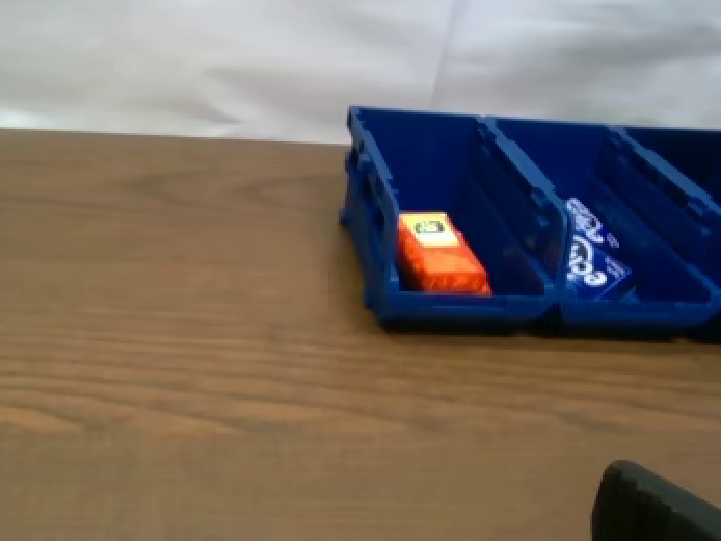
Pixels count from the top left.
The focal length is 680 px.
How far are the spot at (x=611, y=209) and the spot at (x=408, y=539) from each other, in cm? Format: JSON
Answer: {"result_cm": 30.7}
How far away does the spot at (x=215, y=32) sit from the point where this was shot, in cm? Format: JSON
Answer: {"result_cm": 54.3}
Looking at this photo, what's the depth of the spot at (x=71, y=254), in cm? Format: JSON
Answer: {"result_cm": 41.5}
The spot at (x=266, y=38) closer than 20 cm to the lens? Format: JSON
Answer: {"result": false}
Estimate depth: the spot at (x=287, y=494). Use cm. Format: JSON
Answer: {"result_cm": 29.6}
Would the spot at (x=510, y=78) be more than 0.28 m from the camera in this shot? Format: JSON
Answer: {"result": true}
